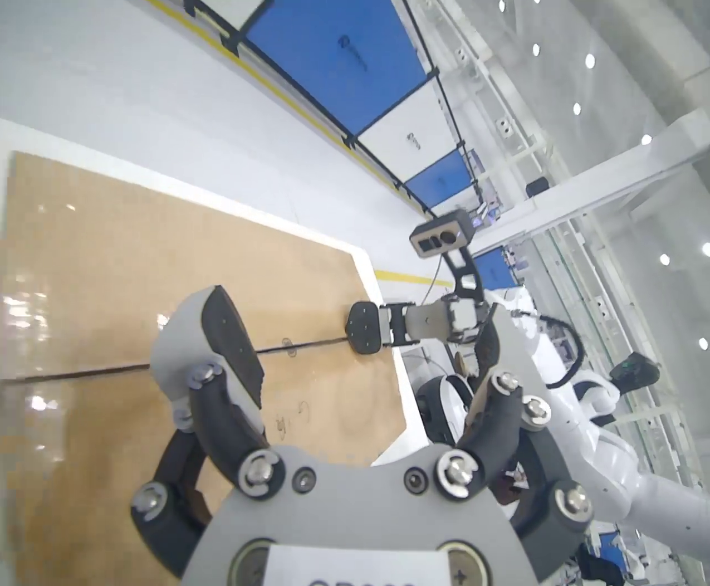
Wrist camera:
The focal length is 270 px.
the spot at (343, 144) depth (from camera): 3.0 m
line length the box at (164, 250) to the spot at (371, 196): 3.2 m
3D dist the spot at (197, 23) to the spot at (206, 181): 1.3 m
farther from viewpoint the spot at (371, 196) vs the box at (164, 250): the spot at (371, 196)
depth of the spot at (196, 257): 0.2 m
